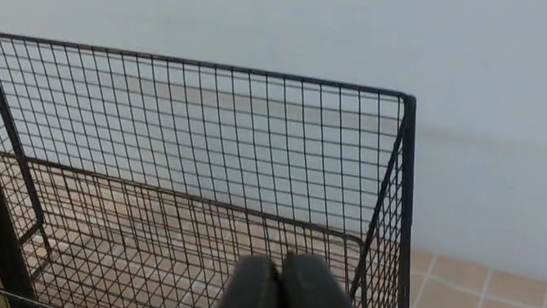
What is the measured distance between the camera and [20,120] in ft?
2.522

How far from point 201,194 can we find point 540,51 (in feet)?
1.179

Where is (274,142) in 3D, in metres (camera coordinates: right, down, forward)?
(0.001, -0.010, 0.661)

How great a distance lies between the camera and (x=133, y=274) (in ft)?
2.136

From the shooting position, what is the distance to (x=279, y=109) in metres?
0.639

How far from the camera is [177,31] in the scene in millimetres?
635

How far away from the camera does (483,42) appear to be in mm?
535

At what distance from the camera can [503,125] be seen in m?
0.573

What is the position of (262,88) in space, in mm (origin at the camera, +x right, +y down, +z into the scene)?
(-9, -56, 633)

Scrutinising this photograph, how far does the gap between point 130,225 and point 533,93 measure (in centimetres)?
38.1

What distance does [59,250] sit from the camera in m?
0.674

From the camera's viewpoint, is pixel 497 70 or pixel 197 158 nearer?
pixel 497 70

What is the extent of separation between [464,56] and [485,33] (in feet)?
0.083

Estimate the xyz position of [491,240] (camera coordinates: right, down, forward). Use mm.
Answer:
(185, 73, 647)

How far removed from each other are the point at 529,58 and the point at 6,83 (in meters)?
0.525

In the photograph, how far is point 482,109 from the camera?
1.873 ft

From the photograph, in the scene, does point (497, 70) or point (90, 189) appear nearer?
point (497, 70)

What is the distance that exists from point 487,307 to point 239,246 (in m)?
0.215

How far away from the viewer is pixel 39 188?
73.0 cm

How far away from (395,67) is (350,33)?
0.044m
